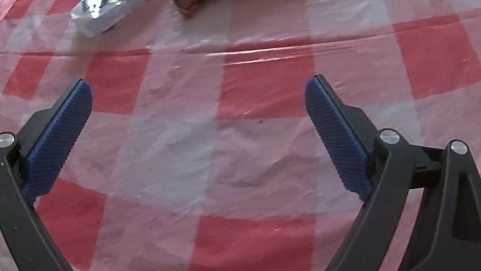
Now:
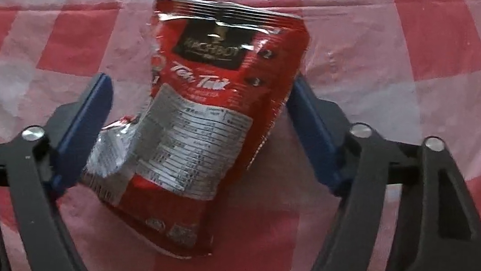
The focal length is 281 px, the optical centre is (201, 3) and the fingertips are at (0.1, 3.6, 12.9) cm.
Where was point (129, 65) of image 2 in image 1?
[161, 103]
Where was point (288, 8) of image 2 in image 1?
[299, 46]
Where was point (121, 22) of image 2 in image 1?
[152, 66]
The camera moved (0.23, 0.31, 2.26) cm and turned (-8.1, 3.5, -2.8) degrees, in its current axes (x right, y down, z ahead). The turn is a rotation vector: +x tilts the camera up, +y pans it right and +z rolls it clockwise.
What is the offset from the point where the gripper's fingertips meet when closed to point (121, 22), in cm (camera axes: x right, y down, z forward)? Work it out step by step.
Same point in image 1: (152, 66)
Lens distortion: small
With the camera's turn undone = (152, 66) rotated by (8.1, -3.5, 2.8) degrees = (133, 23)
Shift in x = 133 - 121 = 12 px
Pixels from centre = 133 - 201 = -68 px
Depth = (focal length * move right - pixels from centre * move ahead) / shift = (281 * 0.23 - (-68) * 2.26) / 12 = (64.63 - (-153.68)) / 12 = 218.31 / 12 = 18.2 cm
Right of the camera: about -5.4 cm
Down from the camera: about 1.2 cm
Offset = (right, down, depth) - fingertips = (-5.4, 1.2, 18.2) - (0.1, 3.6, 12.9) = (-5.5, -2.4, 5.3) cm
Would the fingertips close on that exact spot? no
